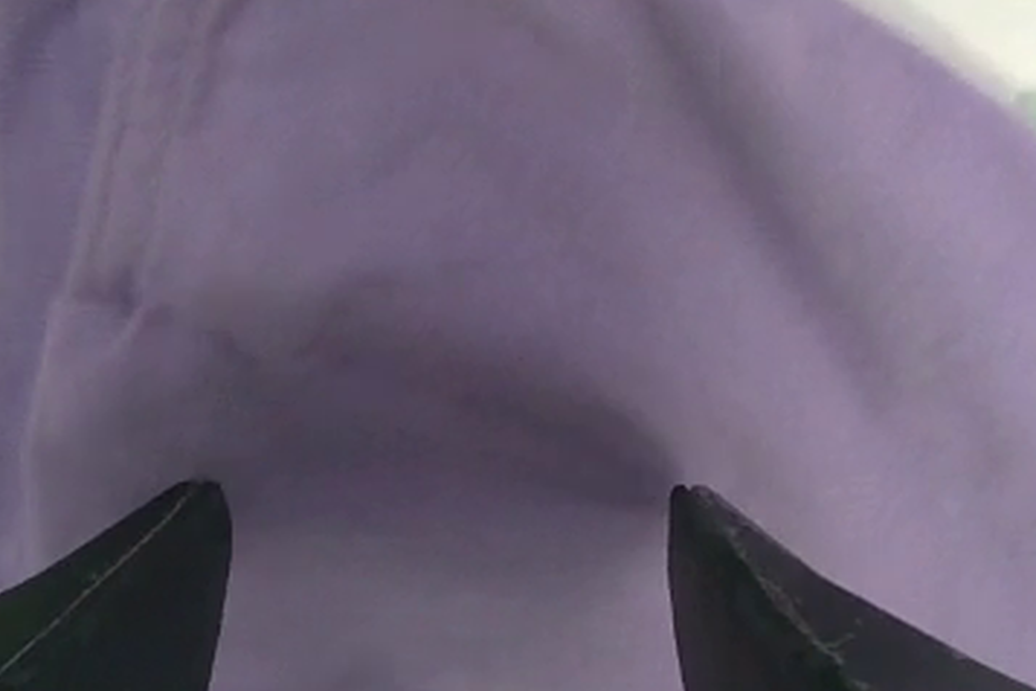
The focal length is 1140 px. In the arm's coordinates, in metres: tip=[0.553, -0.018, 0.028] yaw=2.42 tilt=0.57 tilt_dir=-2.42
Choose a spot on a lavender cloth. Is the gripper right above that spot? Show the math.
Lavender cloth: pixel (451, 207)
Going straight down, the gripper lands at: (441, 481)
Offset right in the picture: about 0.001 m
Offset up in the picture: about 0.038 m
Picture right, in the arm's axes = (cos(yaw), sin(yaw)) = (cos(2.42), sin(2.42)) = (-0.751, 0.661)
Picture up, in the arm's axes = (-sin(yaw), cos(yaw)) = (-0.661, -0.751)
Move = offset right * picture right + offset up * picture up = 0.001 * (-0.751, 0.661) + 0.038 * (-0.661, -0.751) = (-0.026, -0.028) m
New position = tip + move = (0.553, -0.018) + (-0.026, -0.028) = (0.527, -0.046) m
Length of the move = sqrt((-0.026)^2 + (-0.028)^2) = 0.038 m
Lined up (within 0.02 m)? 0.038 >= 0.02, so no
